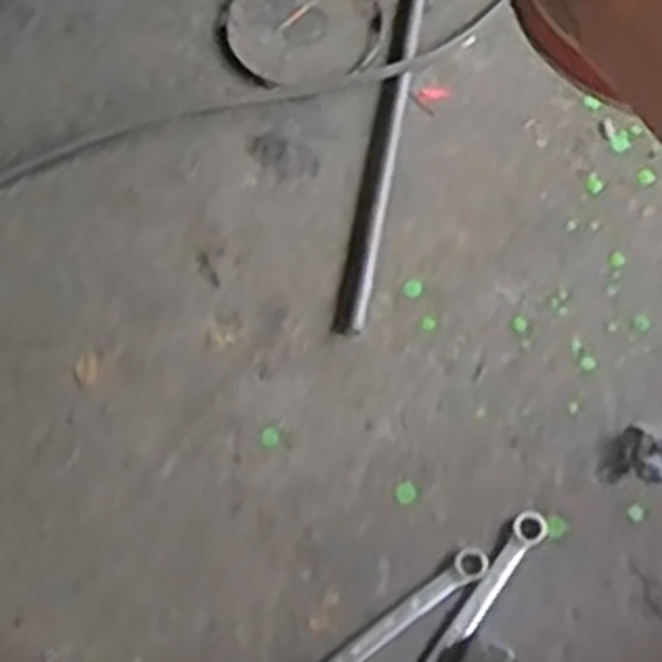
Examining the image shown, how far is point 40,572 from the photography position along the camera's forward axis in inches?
24.34

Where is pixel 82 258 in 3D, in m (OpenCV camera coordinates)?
(-0.140, -0.041, 0.694)

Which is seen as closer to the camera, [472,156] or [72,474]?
[72,474]

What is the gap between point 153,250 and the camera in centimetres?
69.2

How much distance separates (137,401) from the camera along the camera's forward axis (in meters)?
0.655

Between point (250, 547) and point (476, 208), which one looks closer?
point (250, 547)

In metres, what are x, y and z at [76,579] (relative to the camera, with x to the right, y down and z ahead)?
(-0.127, 0.123, 0.618)

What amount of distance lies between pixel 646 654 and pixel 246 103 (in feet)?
1.248

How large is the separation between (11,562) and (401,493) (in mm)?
199

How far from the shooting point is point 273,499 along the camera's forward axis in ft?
2.087

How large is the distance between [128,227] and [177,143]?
0.062m

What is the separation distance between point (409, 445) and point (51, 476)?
0.611 ft

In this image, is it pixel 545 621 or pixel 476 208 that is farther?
pixel 476 208

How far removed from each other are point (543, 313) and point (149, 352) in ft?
0.710

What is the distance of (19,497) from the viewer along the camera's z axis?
0.631 metres

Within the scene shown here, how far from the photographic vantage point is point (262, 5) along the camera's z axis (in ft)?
2.485

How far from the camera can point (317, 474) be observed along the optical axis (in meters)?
0.641

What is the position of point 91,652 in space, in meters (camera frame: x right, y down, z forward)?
(-0.116, 0.156, 0.605)

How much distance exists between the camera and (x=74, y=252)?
69.6cm

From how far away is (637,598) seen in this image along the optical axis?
621 mm

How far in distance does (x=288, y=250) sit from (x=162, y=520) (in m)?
0.168
